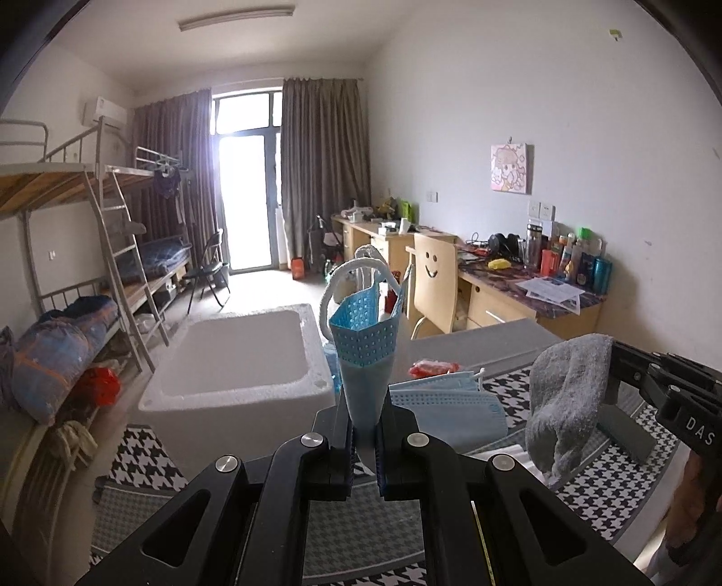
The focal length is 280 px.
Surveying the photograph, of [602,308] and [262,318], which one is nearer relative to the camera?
[262,318]

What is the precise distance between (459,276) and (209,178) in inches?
128.16

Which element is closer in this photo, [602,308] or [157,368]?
[157,368]

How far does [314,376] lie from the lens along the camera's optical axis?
21.5 cm

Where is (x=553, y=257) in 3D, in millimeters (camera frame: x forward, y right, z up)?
(1016, 854, 252)

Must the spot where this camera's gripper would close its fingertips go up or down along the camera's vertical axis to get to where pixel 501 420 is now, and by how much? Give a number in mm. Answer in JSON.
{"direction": "down", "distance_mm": 30}

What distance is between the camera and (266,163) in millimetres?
3115

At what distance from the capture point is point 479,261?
3.900ft

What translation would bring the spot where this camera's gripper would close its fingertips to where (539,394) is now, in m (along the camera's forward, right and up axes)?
(0.022, 0.117, -0.019)

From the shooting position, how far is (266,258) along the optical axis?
3617 mm

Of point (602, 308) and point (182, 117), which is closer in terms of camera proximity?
point (602, 308)

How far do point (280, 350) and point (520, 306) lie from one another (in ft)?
2.428

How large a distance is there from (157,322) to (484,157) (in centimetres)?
255.8

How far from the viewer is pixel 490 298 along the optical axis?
0.935m

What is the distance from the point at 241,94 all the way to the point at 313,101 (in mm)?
1026

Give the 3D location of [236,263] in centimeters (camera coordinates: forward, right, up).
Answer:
(350.3, -174.1, 69.9)

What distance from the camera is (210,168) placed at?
2.752 meters

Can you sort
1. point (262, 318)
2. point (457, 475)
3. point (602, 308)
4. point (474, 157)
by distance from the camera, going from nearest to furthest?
point (457, 475), point (262, 318), point (602, 308), point (474, 157)

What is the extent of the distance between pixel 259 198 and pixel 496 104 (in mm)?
3036

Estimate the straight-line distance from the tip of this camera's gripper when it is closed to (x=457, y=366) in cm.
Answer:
35.6

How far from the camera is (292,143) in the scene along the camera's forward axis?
297.6 cm

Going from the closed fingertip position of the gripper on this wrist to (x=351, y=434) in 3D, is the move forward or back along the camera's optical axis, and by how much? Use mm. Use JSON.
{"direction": "back", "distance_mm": 48}

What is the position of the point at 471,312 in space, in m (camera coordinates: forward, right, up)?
(1.069, 0.438, 0.005)

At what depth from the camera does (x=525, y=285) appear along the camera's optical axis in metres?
0.905

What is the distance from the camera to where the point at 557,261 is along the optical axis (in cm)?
101.4

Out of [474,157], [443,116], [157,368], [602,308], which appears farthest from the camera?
[443,116]
